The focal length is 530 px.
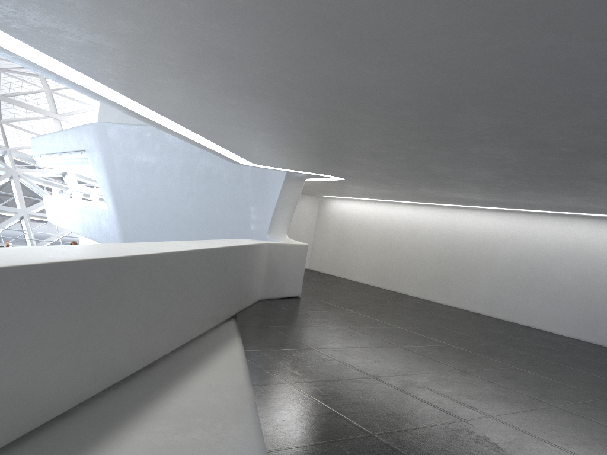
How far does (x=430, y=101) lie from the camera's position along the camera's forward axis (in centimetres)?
571

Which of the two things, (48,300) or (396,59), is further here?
(48,300)

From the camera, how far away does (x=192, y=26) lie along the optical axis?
4.27 metres

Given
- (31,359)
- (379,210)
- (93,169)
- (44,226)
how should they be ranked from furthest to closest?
(44,226) → (93,169) → (379,210) → (31,359)

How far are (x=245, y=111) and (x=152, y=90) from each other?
1.29 meters

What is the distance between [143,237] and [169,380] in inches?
665

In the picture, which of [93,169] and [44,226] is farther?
[44,226]

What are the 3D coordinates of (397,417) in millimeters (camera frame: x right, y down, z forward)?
(1250, 2535, 6993)

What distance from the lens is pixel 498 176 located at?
1096 centimetres

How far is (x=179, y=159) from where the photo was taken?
2269cm

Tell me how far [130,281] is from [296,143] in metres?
4.16

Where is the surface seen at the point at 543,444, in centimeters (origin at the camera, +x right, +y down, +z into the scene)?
(309, 280, 678)

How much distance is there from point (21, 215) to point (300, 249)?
127ft

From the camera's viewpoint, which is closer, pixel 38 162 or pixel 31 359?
pixel 31 359

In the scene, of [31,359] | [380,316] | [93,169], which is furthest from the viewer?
[93,169]

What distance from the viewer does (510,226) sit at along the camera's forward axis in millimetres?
18687

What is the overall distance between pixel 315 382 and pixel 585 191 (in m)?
7.35

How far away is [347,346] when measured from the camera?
10830 millimetres

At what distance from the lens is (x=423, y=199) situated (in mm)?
19443

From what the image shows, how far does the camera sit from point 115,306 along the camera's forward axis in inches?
256

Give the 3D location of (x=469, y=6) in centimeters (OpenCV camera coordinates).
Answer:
(105, -140, 334)

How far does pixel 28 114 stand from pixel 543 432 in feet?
176

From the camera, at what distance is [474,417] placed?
7.44m
